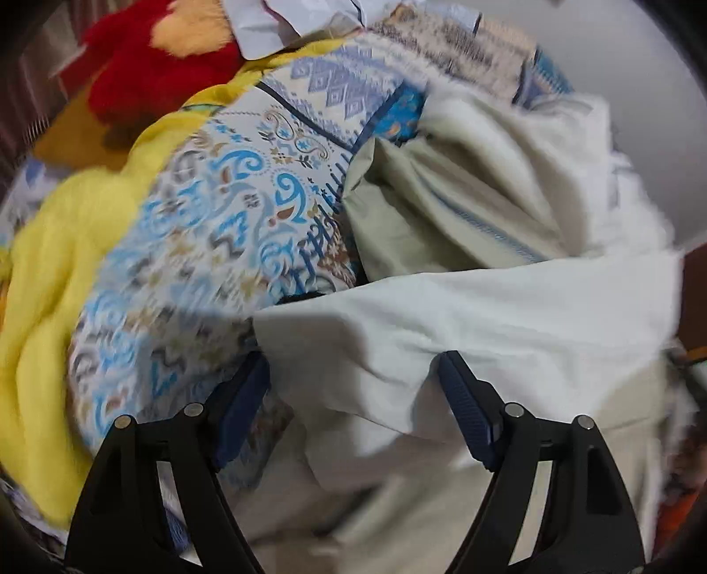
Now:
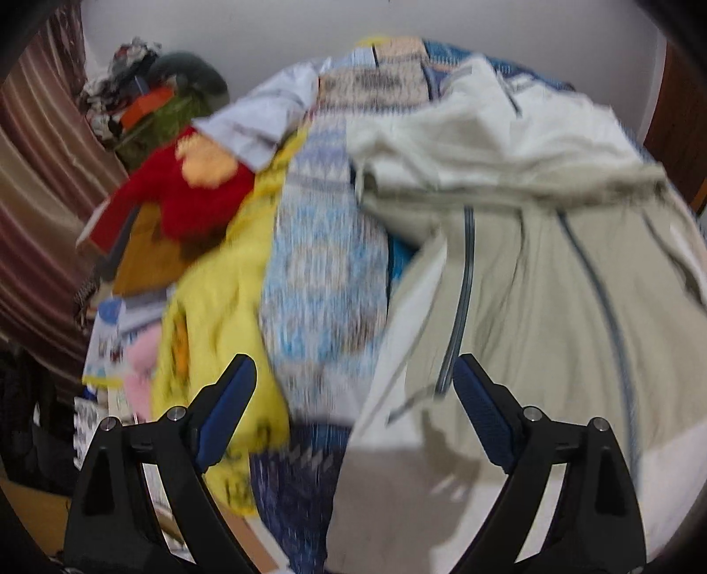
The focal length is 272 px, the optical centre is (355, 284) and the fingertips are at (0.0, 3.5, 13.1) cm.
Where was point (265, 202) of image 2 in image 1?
[210, 108]
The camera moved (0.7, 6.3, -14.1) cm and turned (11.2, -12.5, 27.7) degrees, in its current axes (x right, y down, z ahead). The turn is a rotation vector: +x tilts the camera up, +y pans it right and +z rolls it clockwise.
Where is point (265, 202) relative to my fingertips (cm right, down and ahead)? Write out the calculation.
Match in image 1: (210, 108)
Lens distortion: too large to triangulate
Depth by eye ≈ 31.0 cm
Right of the camera ≈ -11.1 cm
Down from the camera ≈ -10.1 cm
Offset = (right, down, depth) - fingertips = (-11.1, -10.1, 31.0) - (0.0, 3.5, 13.1) = (-11.1, -13.6, 17.9) cm
Between the fingers? no
